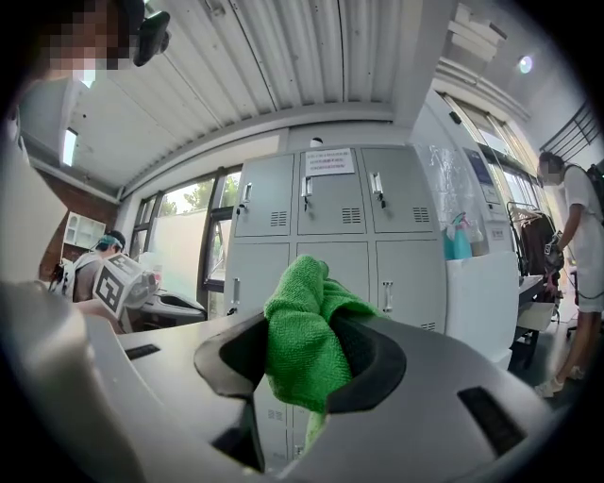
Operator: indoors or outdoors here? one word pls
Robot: Indoors
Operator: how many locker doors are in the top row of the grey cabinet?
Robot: Three doors
Operator: Which is closer to where the photo was taken from, the spot at (417, 225) or the green cloth near (303, 344)?
Robot: The green cloth near (303, 344)
Operator: From where this photo was taken, how far away is the spot at (401, 131)? Round it.
Robot: 112 centimeters
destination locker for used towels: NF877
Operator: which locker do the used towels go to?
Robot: Used towels go to locker NF877.
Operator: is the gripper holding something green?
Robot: Yes, it is
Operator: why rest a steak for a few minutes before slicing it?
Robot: Resting helps the meat hold on to its juices when it's cut.
